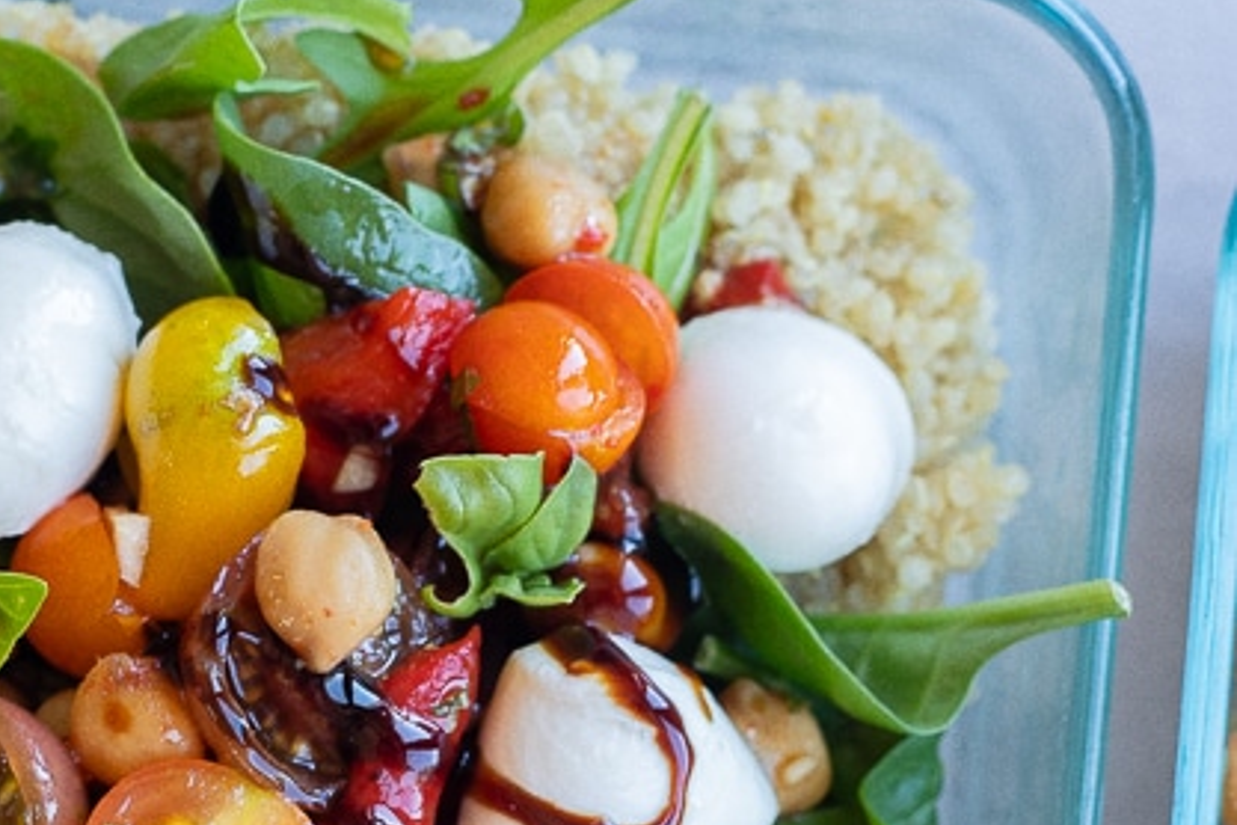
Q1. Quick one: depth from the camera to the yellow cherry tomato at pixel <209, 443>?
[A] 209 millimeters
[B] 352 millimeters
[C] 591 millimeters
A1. [B]

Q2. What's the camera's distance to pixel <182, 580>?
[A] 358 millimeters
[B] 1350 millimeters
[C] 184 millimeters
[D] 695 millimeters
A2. [A]

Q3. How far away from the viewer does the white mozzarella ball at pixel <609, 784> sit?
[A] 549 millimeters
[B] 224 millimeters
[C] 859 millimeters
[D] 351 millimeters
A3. [D]

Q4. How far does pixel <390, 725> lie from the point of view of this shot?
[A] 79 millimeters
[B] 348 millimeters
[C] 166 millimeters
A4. [B]

